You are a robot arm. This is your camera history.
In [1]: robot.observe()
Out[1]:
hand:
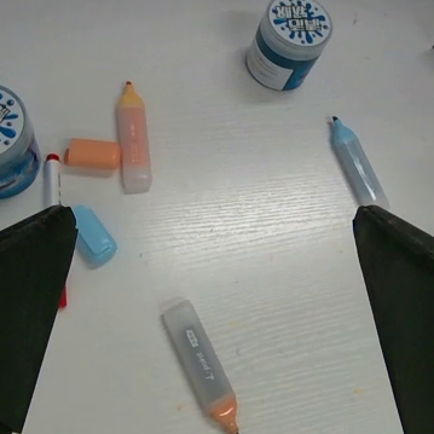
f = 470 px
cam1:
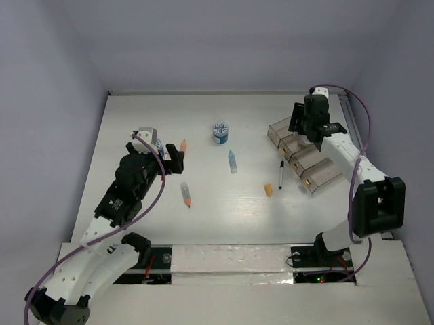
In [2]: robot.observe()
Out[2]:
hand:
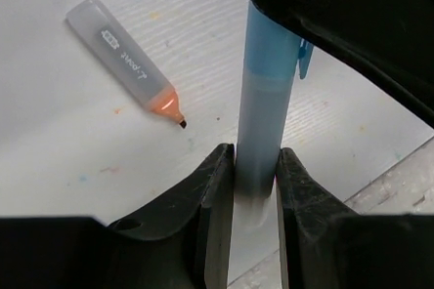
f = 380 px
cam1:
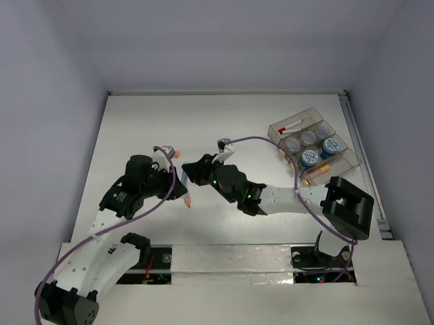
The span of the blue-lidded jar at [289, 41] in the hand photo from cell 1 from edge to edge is 63 mm.
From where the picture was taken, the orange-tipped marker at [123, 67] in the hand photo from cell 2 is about 249 mm away.
